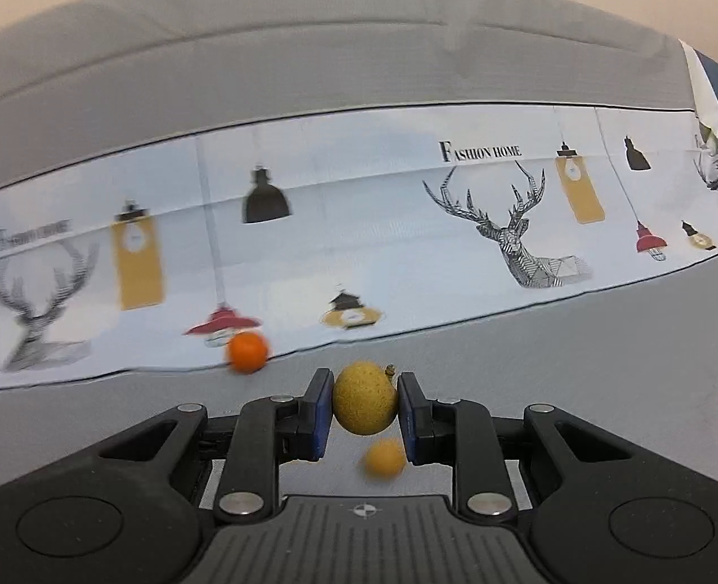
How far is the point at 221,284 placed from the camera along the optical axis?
469 millimetres

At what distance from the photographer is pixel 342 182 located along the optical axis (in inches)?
19.41

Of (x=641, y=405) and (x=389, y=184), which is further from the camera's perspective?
(x=389, y=184)

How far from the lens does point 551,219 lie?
533 millimetres

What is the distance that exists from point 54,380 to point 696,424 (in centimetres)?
58.1

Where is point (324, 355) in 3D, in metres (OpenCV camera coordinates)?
(-0.031, 0.057, 0.376)

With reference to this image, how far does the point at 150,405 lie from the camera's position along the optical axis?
1.030ft

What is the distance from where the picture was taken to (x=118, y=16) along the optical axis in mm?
392

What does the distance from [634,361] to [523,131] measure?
0.364 meters

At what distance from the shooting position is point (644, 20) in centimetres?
65.2

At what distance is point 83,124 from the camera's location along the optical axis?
0.411 metres

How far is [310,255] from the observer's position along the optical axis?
48.9 cm

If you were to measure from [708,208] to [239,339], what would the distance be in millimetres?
825

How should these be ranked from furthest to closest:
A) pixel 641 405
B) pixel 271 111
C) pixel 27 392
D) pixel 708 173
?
pixel 708 173, pixel 271 111, pixel 27 392, pixel 641 405

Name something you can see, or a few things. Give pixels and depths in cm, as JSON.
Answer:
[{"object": "small yellow fruit", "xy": [385, 459], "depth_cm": 25.9}, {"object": "speckled yellow round fruit", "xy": [364, 399], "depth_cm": 12.3}]

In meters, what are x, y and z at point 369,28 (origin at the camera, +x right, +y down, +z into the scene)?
(0.013, -0.345, 0.476)

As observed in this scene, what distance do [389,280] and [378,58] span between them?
288 mm

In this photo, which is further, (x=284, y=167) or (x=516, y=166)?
(x=516, y=166)
